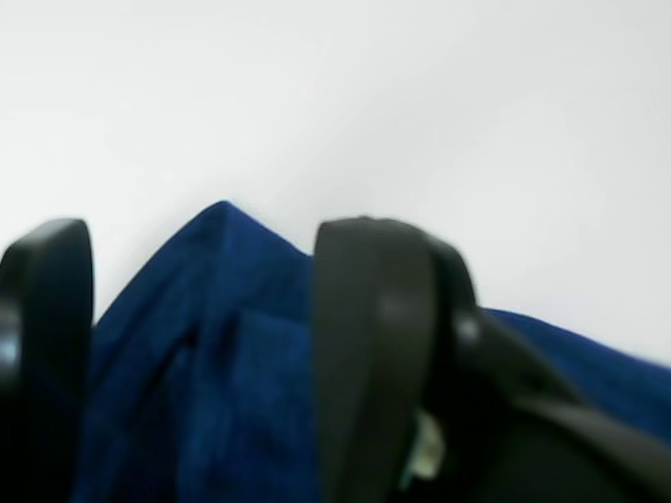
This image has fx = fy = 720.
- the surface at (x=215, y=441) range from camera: 6.6 inches
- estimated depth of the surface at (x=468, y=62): 8.5 inches
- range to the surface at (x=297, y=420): 6.8 inches
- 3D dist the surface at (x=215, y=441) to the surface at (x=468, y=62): 5.1 inches
